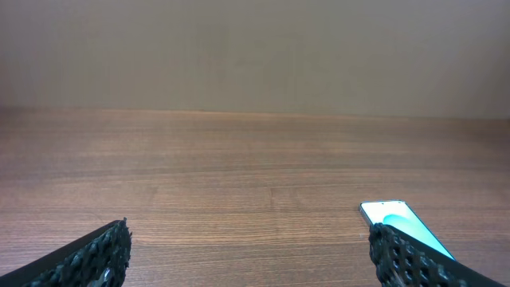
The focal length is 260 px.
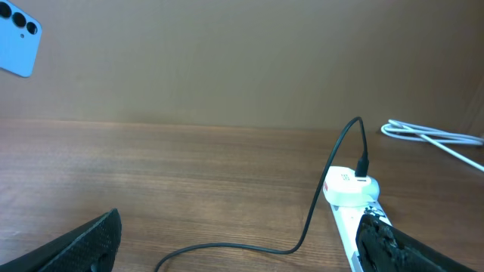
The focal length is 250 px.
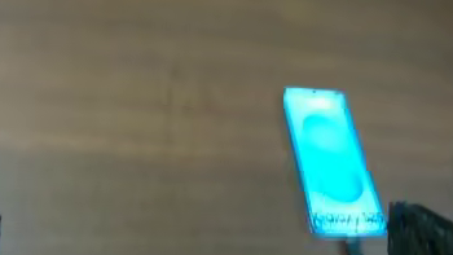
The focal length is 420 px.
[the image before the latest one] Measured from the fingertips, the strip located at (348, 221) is 27.2 centimetres away.
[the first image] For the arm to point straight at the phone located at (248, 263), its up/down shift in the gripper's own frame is 16.7 centimetres down.
